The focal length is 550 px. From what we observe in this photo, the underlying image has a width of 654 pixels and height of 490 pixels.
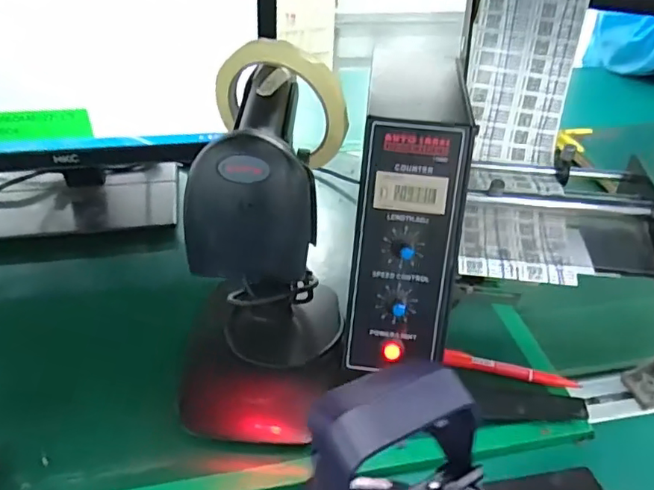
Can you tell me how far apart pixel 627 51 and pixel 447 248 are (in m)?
0.968

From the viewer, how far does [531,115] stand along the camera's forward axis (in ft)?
1.463

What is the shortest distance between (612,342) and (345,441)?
384 millimetres

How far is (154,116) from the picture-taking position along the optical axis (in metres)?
0.578

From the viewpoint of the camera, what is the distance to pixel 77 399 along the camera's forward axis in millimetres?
434

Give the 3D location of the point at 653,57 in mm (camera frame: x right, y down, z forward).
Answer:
(627, -359, 1065)

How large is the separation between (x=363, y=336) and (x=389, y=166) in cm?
12.2

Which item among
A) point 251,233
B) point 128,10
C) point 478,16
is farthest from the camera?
point 128,10

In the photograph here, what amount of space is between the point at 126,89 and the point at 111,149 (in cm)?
8.4

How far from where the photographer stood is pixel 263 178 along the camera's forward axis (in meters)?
0.282

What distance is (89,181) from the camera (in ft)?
2.184

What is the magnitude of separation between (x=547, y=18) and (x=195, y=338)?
1.230 feet

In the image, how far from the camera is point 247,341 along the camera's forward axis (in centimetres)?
46.4

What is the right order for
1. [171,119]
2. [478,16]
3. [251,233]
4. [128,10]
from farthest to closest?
[171,119]
[128,10]
[478,16]
[251,233]

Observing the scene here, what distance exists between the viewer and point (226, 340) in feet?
1.515

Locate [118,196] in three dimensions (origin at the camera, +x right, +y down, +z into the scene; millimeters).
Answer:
(-253, -58, 671)

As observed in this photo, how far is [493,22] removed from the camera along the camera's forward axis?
426 millimetres

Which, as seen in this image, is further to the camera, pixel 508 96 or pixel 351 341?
pixel 508 96

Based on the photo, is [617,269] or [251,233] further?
[617,269]

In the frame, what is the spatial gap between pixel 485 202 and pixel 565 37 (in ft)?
0.478

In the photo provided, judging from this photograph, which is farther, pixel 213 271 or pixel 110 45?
pixel 110 45

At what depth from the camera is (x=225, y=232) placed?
0.962ft

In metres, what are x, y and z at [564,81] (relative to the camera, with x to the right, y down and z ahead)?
(0.187, -0.130, 0.438)
